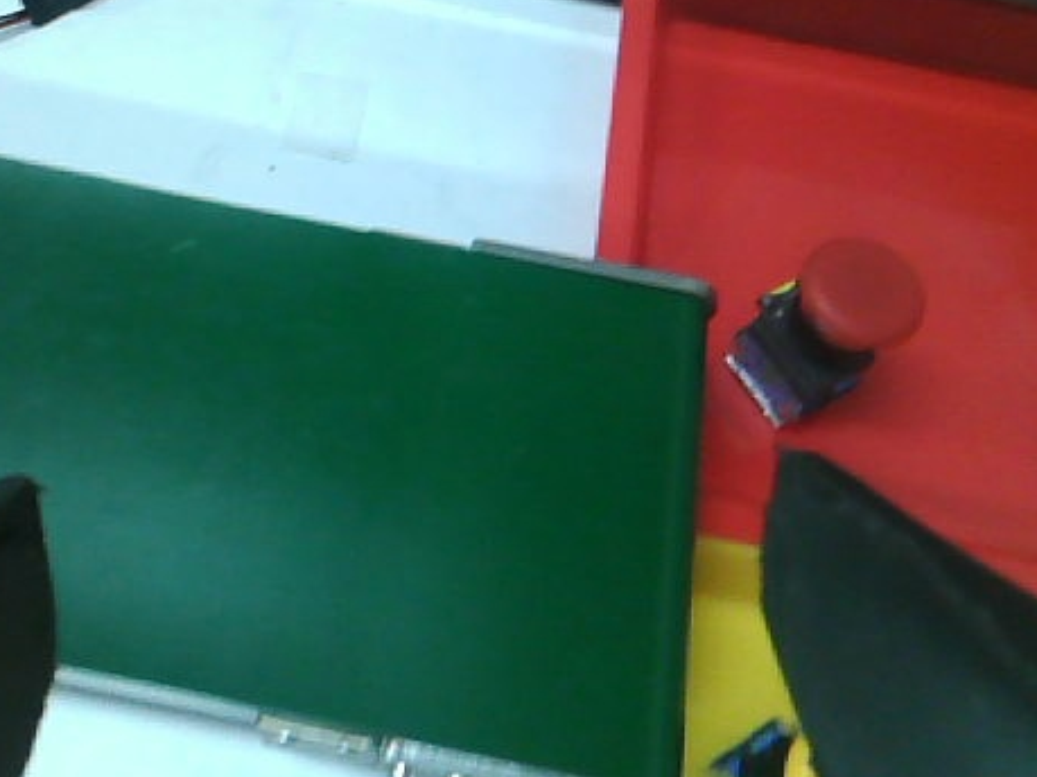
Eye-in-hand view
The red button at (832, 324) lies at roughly 34.2 cm from the camera.
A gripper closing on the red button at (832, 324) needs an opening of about 3.8 cm.
